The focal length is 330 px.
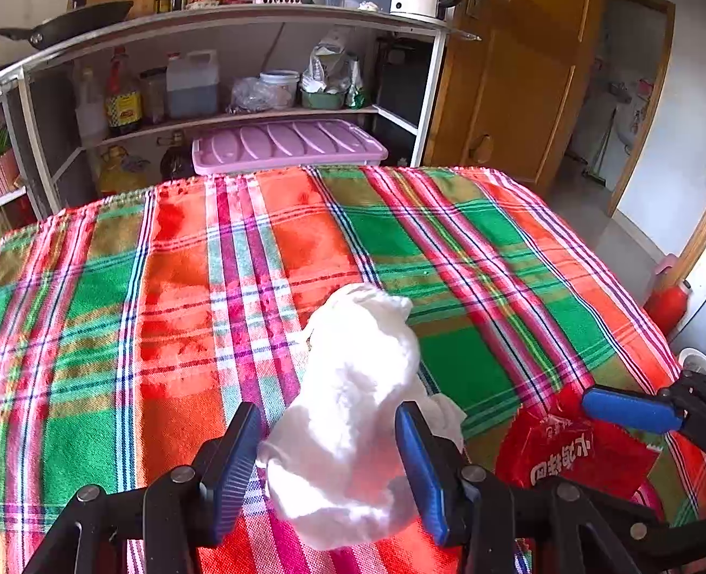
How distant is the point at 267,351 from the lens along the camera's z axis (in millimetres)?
146

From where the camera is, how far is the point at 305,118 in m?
1.038

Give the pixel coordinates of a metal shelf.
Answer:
[226,18]

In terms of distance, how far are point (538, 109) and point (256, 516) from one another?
4.837ft

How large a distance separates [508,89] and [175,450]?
1316 millimetres

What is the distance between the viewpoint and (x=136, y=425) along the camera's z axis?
10.8 cm

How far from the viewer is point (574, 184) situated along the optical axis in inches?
88.38

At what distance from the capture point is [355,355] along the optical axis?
0.120 metres

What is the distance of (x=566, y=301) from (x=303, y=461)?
21.2cm

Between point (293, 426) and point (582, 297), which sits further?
point (582, 297)

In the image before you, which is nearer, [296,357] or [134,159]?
[296,357]

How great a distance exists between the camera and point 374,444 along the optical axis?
10.3cm

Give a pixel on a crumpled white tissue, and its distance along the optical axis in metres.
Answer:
[361, 404], 0.109 metres

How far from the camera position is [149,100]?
74.9 cm

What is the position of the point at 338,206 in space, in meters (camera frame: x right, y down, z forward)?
(-0.010, -0.059, 0.238)

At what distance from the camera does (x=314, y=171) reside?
271 millimetres

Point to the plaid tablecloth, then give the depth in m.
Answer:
(117,295), 0.157 m

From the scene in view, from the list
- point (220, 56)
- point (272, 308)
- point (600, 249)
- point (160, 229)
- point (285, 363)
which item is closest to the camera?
point (285, 363)

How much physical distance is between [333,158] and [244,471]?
857 mm

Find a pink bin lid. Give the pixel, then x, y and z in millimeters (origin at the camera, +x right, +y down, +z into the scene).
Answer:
(288, 144), at (-175, -407, 870)

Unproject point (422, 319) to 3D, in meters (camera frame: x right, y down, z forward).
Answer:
(0.038, 0.017, 0.176)
